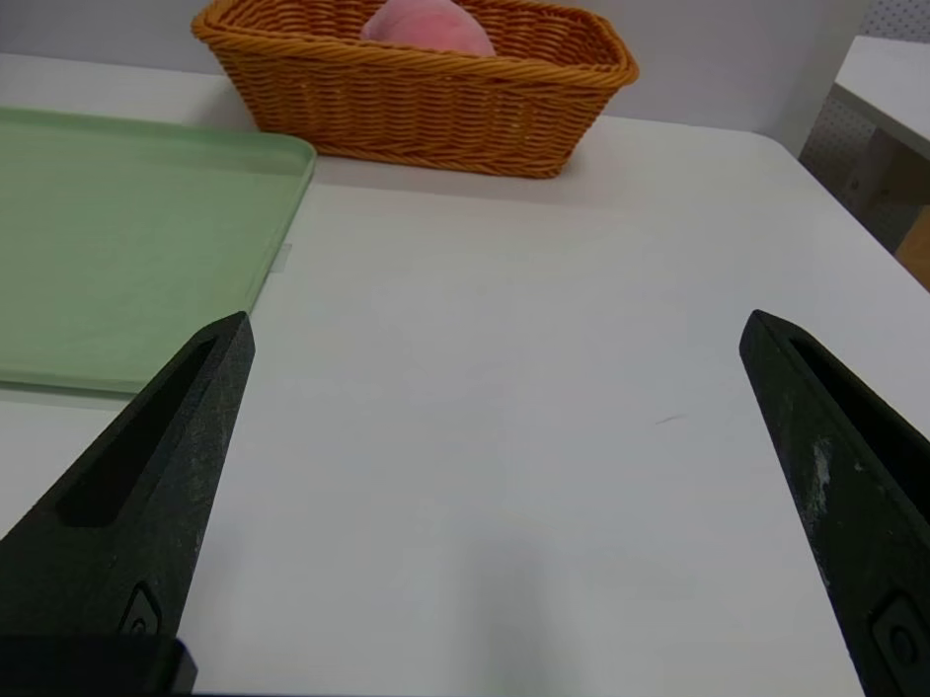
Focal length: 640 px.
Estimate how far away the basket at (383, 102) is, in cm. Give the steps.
Actual size ~ 25.1 cm
Opposite edges: (237, 88), (618, 88)
Size in pixels = 618 - 237 = 381 px
Distance from the camera = focal length * actual size / size in pixels = 640 * 25.1 / 381 = 42.2 cm
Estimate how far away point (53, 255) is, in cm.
33.2
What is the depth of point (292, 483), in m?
0.238
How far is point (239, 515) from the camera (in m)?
0.225
